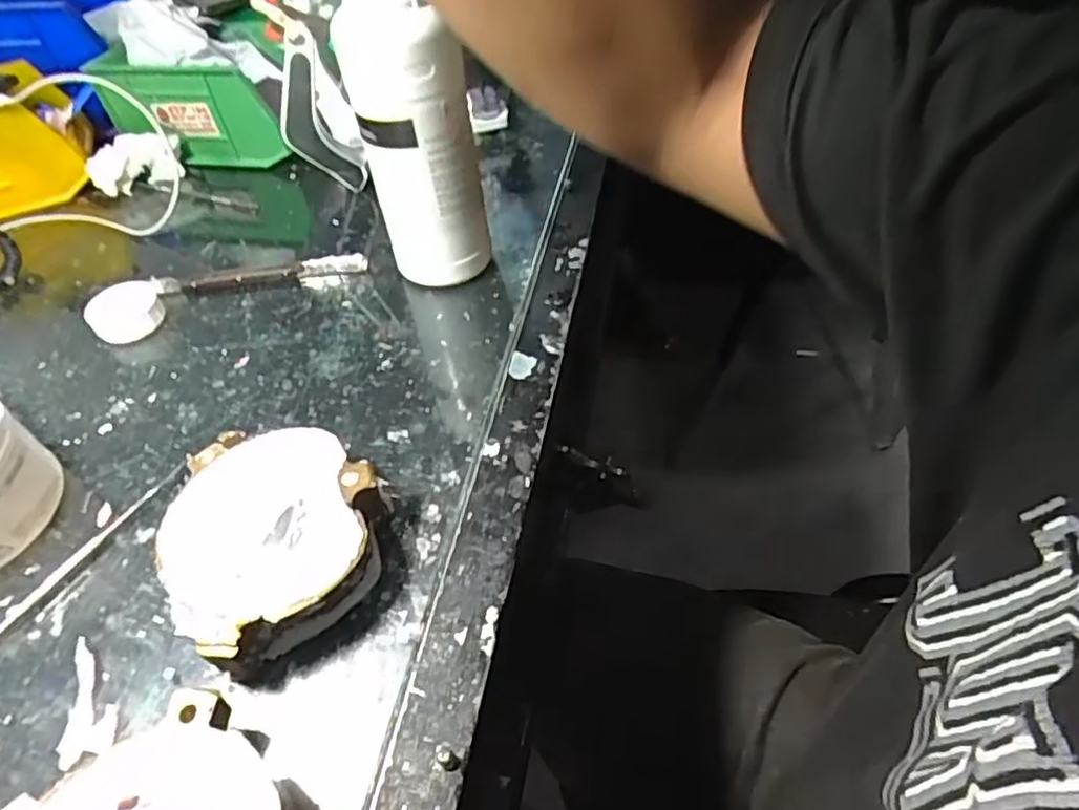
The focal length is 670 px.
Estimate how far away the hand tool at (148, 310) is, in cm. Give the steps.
Edge pixels: (94, 334), (360, 253)
Real size parallel to the image plane ~ 19.7 cm
Size in the image = sqrt((360 - 94)**2 + (334 - 253)**2) = 278 px
Depth = focal length * real size / size in the image = 670 * 19.7 / 278 = 47.5 cm
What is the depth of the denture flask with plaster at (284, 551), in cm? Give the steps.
Edge pixels: (242, 433), (242, 676)
Real size parallel to the image plane ~ 11.7 cm
Size in the image = 676 - 433 = 243 px
Depth = focal length * real size / size in the image = 670 * 11.7 / 243 = 32.3 cm
